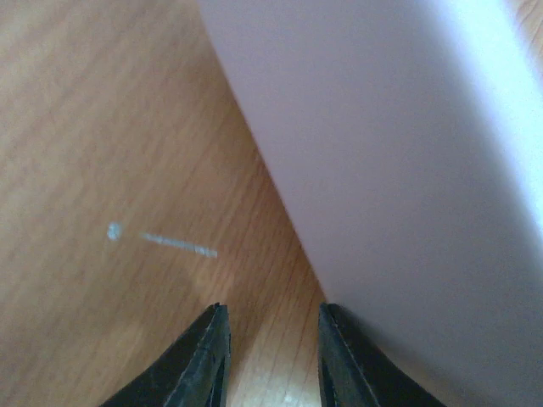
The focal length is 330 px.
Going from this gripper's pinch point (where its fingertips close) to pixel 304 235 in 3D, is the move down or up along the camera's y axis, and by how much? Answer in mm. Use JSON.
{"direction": "up", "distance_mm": 26}

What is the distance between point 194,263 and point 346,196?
2.14 inches

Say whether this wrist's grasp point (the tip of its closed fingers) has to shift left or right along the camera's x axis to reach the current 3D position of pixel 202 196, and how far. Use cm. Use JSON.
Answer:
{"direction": "left", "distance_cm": 2.3}

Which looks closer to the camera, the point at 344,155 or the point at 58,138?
the point at 344,155

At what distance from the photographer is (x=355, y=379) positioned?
0.197 feet

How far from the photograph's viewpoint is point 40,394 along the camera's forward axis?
0.082m

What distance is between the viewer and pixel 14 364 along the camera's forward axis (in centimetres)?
8.2

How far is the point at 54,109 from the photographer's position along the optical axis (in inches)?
3.77

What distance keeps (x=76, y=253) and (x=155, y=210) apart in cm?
2.4

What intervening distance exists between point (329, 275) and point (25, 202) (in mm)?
85

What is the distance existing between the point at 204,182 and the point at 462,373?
0.084 m

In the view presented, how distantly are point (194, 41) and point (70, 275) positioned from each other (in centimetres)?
8.7

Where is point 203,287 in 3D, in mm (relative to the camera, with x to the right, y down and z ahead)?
(-20, 26, 103)

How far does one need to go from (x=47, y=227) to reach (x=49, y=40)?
57 mm

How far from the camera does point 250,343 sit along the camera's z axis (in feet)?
0.344

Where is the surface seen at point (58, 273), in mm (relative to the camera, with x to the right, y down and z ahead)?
(-57, 19, 89)

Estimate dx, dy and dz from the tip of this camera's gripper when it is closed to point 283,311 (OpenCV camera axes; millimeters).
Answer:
(4, 1, 16)

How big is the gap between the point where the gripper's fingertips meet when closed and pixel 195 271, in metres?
0.029

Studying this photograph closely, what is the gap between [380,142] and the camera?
0.058 m

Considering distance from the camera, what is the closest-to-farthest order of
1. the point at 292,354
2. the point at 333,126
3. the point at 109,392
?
1. the point at 333,126
2. the point at 109,392
3. the point at 292,354

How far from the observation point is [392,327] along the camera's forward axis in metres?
0.075

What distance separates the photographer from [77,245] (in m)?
0.092

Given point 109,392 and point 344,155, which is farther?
point 109,392

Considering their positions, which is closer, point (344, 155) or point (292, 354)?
point (344, 155)

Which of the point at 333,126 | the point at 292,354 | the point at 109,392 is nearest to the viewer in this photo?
the point at 333,126

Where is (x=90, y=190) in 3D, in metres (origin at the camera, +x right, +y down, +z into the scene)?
(-0.052, -0.004, 0.095)

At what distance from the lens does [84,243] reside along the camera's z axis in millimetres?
92
